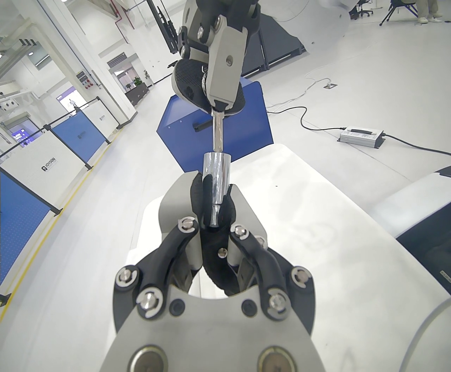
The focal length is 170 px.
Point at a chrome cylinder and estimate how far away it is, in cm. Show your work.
Pixel: (216, 163)
Opposite edges: (213, 226), (217, 152)
Size in the image = √((217 − 213)² + (226 − 152)²) = 74 px
Real size ≈ 5.1 cm
Distance = focal length × real size ÷ size in the image = 170 × 5.1 ÷ 74 = 11.7 cm
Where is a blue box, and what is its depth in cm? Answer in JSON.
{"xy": [246, 129], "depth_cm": 65.2}
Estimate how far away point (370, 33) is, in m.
2.871
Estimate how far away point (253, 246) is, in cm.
8.0
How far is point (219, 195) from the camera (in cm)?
11.1
